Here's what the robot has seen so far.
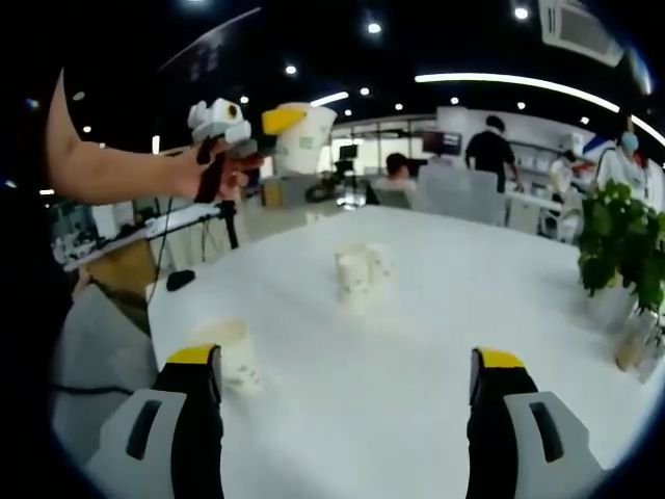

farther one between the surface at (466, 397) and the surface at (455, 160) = The surface at (455, 160)
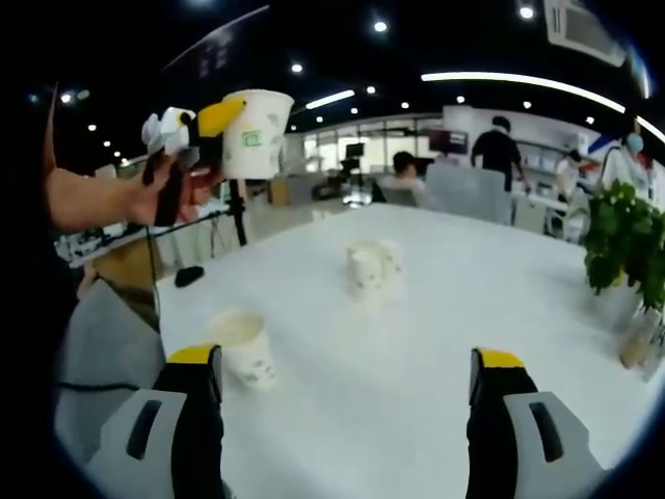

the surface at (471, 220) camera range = 0.91m
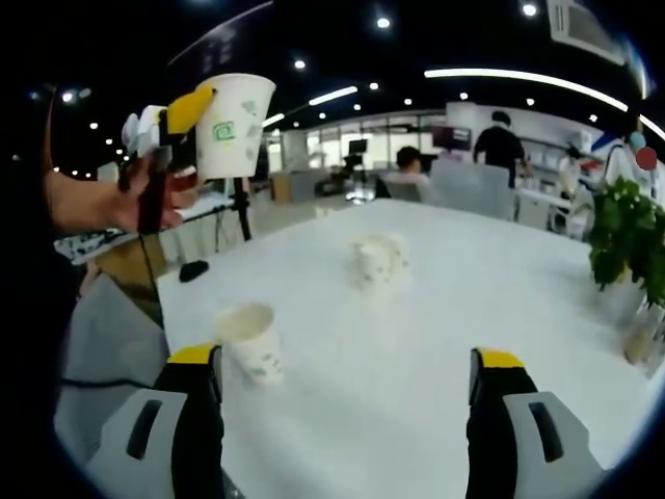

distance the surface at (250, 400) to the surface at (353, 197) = 5.58m
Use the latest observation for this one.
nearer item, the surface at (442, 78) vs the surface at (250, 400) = The surface at (250, 400)
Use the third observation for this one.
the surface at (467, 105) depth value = 3.55m
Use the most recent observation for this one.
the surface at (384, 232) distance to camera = 0.72m
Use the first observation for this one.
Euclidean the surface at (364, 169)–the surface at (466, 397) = 6.39m
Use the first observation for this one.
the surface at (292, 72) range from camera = 2.30m
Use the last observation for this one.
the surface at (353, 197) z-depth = 5.53m
